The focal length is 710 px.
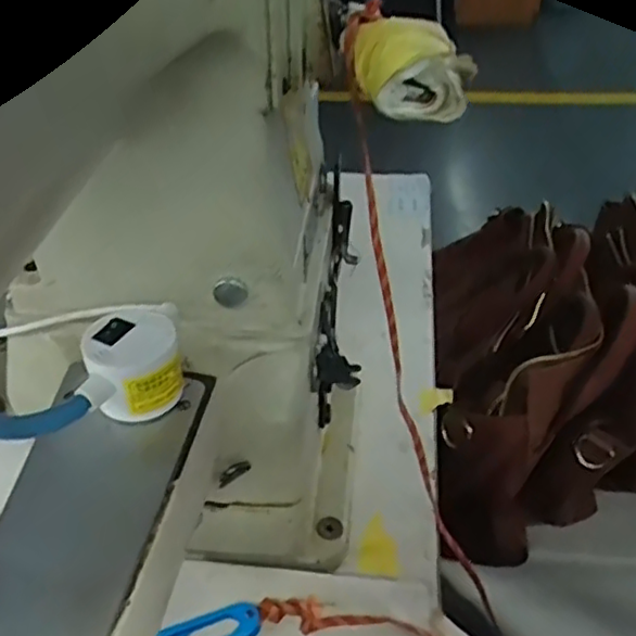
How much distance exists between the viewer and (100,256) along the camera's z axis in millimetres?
310

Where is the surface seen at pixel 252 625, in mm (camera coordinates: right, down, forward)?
(-33, 152, 349)

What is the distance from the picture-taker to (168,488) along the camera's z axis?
0.859ft

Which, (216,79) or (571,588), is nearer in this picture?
(216,79)

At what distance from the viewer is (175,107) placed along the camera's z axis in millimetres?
265

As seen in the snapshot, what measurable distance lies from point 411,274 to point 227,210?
0.361 m

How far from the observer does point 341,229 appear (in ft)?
1.364

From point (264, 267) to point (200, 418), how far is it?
2.72 inches

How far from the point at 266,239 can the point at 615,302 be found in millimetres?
378

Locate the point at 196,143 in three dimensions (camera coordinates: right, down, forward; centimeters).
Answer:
(-4.7, -6.7, 27.4)

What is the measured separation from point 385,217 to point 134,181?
43.1 centimetres

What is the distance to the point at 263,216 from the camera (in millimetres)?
290

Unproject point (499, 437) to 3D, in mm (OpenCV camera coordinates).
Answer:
(135, 89, 523)

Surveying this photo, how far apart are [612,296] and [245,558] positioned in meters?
0.363

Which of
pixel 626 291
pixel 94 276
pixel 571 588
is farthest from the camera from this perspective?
pixel 571 588

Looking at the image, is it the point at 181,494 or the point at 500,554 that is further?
the point at 500,554

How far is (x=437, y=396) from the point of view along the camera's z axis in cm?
51.1

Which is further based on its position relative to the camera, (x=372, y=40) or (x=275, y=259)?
(x=275, y=259)

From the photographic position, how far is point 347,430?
1.558 ft

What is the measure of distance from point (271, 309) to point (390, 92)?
0.110 meters

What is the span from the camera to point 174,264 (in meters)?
0.310

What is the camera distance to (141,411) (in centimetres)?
27.9

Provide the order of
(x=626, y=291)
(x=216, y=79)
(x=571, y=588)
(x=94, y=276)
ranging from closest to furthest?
(x=216, y=79), (x=94, y=276), (x=626, y=291), (x=571, y=588)
